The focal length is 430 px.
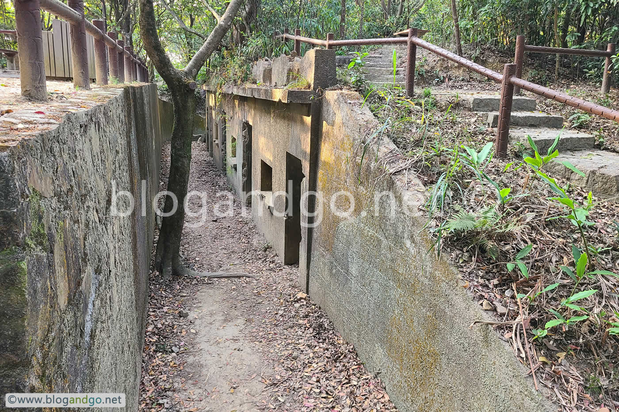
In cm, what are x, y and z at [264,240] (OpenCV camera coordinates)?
(-86, 66, 821)

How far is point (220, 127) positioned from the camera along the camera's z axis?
1360 cm

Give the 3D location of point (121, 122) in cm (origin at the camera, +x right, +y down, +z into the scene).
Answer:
(-170, -75, 386)

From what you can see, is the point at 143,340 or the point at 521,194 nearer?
the point at 521,194

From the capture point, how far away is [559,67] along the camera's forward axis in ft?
26.9

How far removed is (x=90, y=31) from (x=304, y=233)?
3.43 metres

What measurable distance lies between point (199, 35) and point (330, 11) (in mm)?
3368

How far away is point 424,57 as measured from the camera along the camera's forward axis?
8781 millimetres

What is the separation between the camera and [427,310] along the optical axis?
3.12 meters

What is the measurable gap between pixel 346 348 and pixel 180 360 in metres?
1.78

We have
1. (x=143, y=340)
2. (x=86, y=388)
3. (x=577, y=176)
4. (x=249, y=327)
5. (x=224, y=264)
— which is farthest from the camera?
(x=224, y=264)

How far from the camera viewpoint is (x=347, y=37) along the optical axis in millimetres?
12828

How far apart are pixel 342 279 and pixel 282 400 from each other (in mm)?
1412

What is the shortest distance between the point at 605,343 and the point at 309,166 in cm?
391

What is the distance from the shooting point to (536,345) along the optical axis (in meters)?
2.32

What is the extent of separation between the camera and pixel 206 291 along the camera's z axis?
6.26m

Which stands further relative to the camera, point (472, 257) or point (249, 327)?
point (249, 327)

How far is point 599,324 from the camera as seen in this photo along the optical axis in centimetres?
228

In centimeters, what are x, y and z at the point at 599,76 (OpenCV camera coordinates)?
(513, -229, 757)

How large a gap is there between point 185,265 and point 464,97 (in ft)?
15.8

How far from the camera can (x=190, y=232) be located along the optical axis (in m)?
8.59

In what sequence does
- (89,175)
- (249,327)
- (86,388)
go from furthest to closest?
(249,327) > (89,175) > (86,388)

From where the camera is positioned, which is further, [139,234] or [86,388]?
[139,234]
